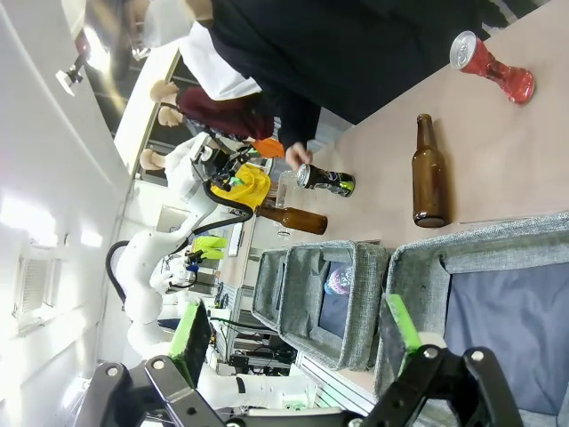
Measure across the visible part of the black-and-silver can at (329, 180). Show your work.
Physical span ≈ 13.8 cm
Edges: (297, 174), (354, 186)
Span in pixels = sqrt((354 - 297)^2 + (186 - 174)^2) = 58 px
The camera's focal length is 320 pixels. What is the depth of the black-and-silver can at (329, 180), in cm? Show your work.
Depth = focal length * physical span / span in pixels = 320 * 13.8 / 58 = 76.1 cm
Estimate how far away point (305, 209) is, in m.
1.032
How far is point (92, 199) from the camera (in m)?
3.528
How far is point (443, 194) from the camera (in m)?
0.439
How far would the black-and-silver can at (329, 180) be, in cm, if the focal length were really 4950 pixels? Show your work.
Depth = focal length * physical span / span in pixels = 4950 * 13.8 / 58 = 1177.8 cm
